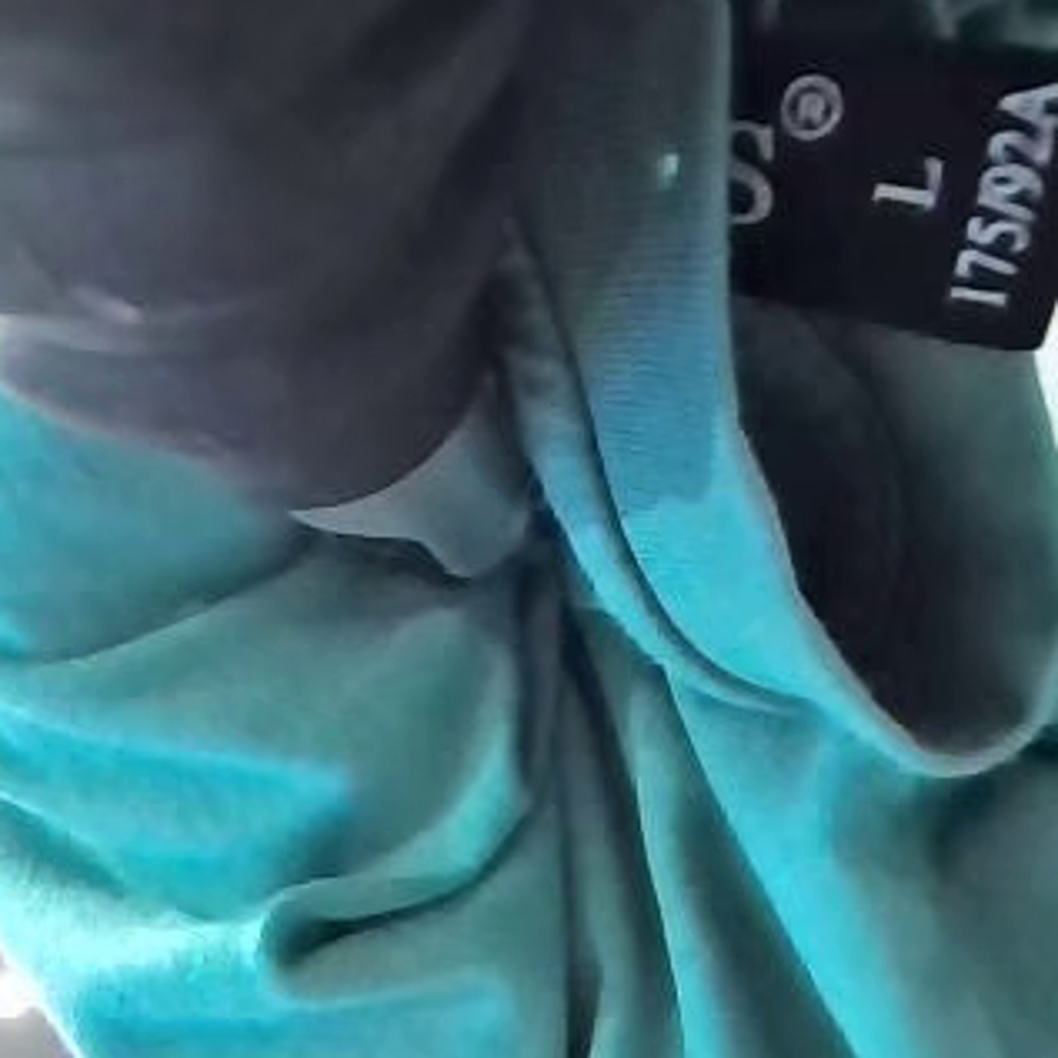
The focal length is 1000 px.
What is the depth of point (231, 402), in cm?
6.2
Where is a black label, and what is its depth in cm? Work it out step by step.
Location: (909, 178)
Opposite edges: (894, 325), (929, 43)
Apparent span = √((929 - 894)² + (325 - 43)²) = 284 px
True span ≈ 2.0 cm
Distance = focal length × true span / apparent span = 1000 × 2.0 / 284 = 7.0 cm
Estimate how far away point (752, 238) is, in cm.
7.6
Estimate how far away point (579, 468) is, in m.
0.07
